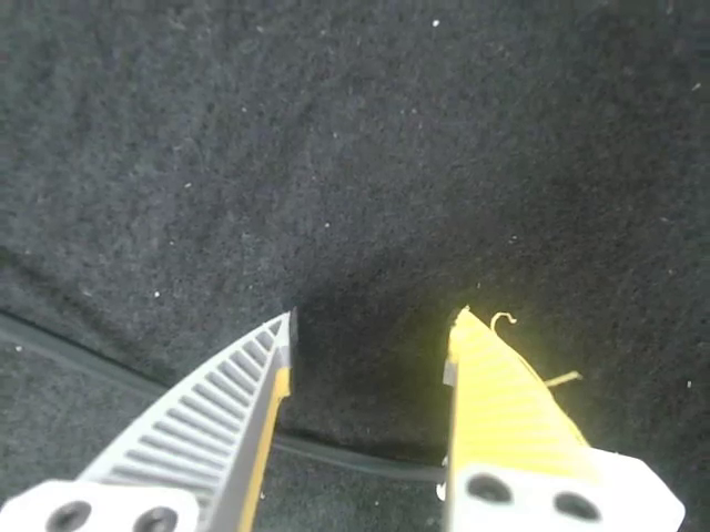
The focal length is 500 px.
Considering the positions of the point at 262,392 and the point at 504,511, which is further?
the point at 262,392

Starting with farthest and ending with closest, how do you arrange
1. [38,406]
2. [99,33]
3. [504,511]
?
[38,406], [99,33], [504,511]

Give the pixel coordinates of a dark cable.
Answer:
[78,355]

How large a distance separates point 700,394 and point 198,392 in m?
0.131

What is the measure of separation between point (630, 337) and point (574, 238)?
0.104ft

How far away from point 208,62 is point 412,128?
1.88 inches

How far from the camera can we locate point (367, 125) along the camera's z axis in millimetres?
116

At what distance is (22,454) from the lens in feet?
0.437

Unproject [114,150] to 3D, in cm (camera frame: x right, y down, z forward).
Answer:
(-5.2, -2.5, 11.5)

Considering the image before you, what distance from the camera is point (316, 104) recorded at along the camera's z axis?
11.4 cm

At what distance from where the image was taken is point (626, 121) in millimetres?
118

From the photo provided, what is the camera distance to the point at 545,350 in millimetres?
131

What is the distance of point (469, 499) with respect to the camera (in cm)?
6.6

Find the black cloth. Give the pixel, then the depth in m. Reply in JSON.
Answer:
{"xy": [366, 133], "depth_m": 0.116}

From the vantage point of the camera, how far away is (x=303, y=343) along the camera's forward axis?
12.9 centimetres

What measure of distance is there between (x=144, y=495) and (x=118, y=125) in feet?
0.265

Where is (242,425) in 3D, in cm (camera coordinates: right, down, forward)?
(-1.7, 2.9, 8.8)

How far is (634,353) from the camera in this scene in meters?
0.132

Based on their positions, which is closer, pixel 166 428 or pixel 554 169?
pixel 166 428
